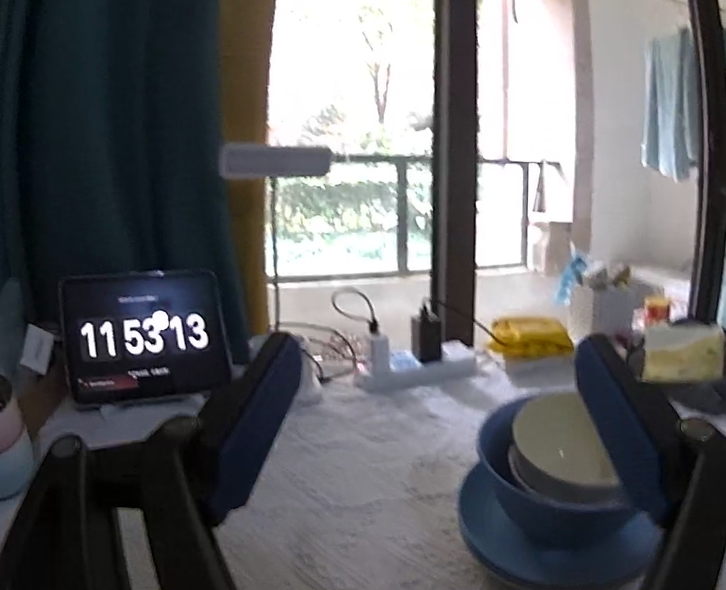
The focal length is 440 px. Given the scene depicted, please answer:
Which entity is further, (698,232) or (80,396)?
(698,232)

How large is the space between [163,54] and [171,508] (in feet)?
2.04

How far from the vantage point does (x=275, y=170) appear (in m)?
0.54

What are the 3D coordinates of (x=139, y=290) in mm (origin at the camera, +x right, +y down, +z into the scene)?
(-321, 4, 571)

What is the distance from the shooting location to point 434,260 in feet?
2.72

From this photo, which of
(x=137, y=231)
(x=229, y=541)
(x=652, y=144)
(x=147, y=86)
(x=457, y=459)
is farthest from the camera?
(x=652, y=144)

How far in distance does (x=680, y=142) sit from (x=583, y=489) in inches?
72.80

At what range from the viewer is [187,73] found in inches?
19.73

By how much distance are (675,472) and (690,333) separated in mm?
561

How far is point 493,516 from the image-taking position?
1.146ft

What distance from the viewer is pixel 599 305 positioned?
649 mm

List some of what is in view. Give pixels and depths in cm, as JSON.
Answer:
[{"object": "plate", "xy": [552, 554], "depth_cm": 28.6}, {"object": "blue bowl", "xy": [545, 515], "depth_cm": 25.4}, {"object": "cream bowl", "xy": [556, 440], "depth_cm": 30.8}]

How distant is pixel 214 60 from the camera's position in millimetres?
497

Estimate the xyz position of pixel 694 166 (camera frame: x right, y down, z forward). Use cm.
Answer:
(142.7, -51.7, 143.5)

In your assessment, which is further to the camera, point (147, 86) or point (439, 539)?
point (147, 86)

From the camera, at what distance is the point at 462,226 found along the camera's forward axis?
0.78m

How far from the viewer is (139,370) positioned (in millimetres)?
543

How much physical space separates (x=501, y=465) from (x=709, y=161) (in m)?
1.14
